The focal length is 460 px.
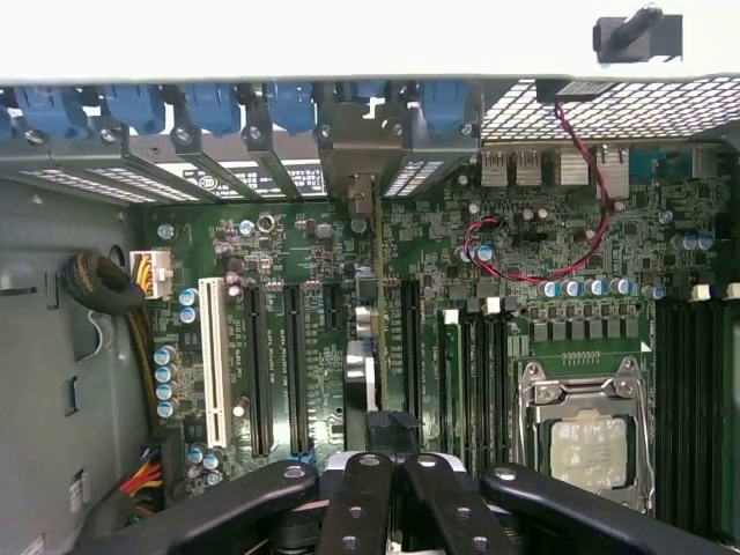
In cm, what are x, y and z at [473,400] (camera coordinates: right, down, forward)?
(5.7, 6.4, 24.9)

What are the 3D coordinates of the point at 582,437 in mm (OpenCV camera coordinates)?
(117, 85, 248)

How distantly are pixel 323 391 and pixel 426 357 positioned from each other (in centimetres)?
5.8

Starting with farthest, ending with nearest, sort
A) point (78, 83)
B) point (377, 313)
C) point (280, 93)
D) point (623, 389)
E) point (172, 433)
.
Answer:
point (623, 389), point (172, 433), point (377, 313), point (280, 93), point (78, 83)

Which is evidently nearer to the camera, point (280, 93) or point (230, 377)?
point (280, 93)

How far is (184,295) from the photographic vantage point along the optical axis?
9.18 inches

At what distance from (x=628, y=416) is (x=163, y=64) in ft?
0.90

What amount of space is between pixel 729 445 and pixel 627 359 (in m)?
0.08

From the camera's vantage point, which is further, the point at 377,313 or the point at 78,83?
the point at 377,313

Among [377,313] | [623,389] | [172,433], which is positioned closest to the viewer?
[377,313]

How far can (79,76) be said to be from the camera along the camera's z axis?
87mm

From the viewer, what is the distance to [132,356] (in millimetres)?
232

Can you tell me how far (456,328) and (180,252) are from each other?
0.15 meters

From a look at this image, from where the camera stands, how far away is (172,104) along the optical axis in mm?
126

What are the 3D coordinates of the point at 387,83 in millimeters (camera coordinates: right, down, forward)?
(5, -56, 128)

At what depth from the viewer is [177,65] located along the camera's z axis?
3.47 inches

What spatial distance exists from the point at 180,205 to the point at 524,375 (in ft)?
0.67

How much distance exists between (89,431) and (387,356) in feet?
0.47

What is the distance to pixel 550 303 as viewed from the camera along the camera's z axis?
0.25 metres

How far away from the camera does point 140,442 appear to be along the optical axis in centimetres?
23.5

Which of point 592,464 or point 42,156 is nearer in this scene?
point 42,156

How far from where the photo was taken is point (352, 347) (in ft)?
0.61

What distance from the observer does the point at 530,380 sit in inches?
9.84
